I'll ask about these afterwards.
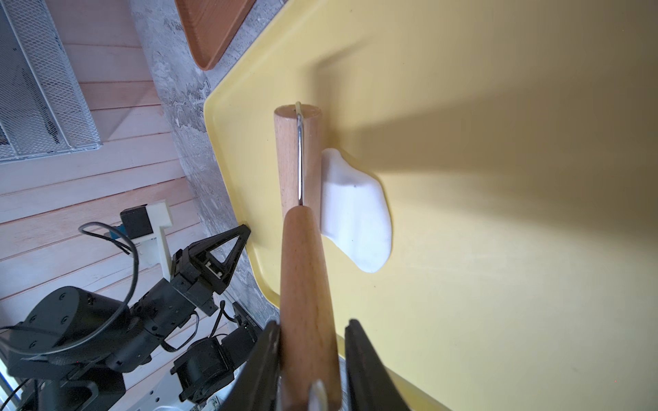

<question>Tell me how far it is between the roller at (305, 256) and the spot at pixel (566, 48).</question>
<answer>11.4 cm</answer>
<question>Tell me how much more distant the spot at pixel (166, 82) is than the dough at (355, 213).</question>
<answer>26.8 cm</answer>
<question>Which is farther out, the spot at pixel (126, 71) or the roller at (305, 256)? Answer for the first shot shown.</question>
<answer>The spot at pixel (126, 71)</answer>
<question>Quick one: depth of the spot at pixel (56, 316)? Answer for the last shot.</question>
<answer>20.6 cm</answer>
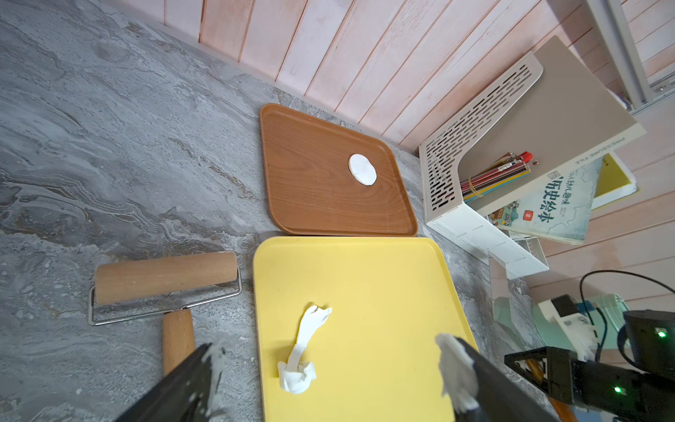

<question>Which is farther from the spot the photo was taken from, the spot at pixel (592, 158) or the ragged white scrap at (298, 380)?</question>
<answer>The spot at pixel (592, 158)</answer>
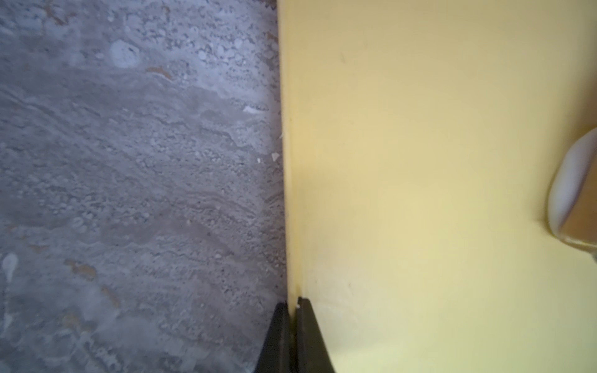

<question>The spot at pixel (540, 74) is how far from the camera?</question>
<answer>10.5 cm</answer>
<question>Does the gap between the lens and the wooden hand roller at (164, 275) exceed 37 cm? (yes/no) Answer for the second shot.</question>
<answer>No</answer>
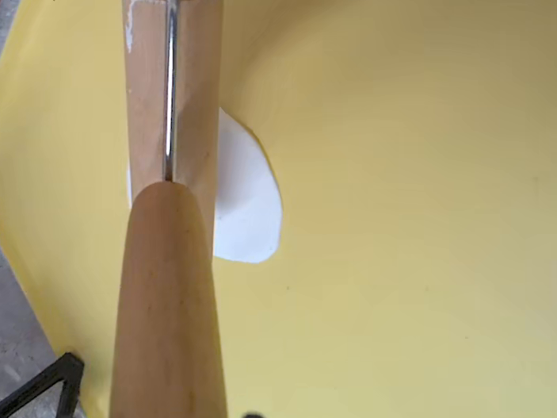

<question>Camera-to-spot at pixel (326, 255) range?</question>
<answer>21.8 cm</answer>
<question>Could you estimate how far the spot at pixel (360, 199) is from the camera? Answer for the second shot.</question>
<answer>42.4 cm</answer>
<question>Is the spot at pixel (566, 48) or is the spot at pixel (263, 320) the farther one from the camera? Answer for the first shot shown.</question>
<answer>The spot at pixel (263, 320)</answer>
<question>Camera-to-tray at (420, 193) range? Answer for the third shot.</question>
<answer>9.7 cm</answer>
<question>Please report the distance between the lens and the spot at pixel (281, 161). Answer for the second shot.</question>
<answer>36.3 cm</answer>
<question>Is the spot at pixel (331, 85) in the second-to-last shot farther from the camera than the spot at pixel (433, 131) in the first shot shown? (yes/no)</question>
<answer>No</answer>
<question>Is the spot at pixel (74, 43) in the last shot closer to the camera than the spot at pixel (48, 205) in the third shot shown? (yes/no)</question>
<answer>No</answer>
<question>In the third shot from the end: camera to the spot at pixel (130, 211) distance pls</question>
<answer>23.6 cm</answer>
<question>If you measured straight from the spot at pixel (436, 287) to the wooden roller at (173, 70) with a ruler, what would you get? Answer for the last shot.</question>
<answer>11.2 cm</answer>
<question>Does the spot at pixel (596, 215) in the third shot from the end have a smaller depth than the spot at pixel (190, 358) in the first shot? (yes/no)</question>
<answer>No</answer>
